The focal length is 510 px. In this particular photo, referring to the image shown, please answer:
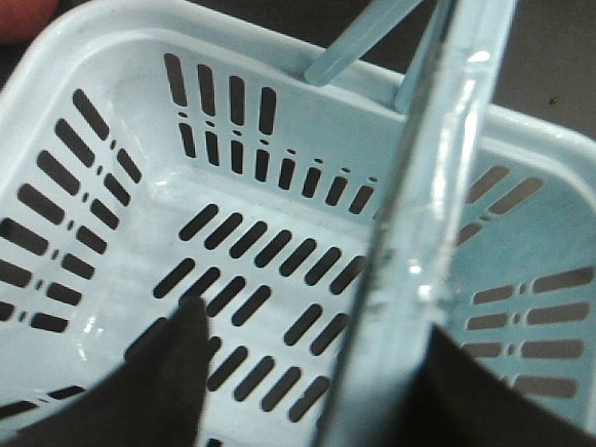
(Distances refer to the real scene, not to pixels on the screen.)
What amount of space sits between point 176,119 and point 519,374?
226 mm

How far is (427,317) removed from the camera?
0.095m

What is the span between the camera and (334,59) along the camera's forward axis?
0.196 metres

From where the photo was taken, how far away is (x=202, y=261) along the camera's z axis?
347 millimetres

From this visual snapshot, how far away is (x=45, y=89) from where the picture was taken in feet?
0.709

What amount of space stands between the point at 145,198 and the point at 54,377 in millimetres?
128

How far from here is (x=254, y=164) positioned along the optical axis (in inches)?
12.49

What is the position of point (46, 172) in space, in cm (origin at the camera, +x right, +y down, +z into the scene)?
(-11.9, -2.4, 24.0)

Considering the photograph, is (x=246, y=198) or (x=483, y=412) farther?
(x=246, y=198)

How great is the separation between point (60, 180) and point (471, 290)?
24.6 centimetres

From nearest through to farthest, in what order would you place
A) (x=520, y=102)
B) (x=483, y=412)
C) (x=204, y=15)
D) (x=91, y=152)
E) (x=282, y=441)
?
(x=483, y=412)
(x=204, y=15)
(x=91, y=152)
(x=282, y=441)
(x=520, y=102)

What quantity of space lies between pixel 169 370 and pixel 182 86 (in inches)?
8.45

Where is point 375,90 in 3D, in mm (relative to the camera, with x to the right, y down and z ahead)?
(35, -59, 225)

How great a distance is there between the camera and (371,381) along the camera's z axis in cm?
9.6

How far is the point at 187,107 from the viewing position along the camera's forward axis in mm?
277

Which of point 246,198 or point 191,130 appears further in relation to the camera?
point 246,198

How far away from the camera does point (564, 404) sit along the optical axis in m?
0.219

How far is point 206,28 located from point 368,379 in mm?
181

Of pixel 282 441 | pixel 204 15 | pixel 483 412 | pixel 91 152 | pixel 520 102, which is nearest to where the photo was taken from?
pixel 483 412

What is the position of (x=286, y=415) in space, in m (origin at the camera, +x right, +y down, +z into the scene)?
(-0.007, 0.122, 0.328)

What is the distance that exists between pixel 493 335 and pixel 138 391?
25.1 centimetres

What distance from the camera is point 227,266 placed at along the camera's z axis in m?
0.348

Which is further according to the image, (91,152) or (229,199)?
(229,199)
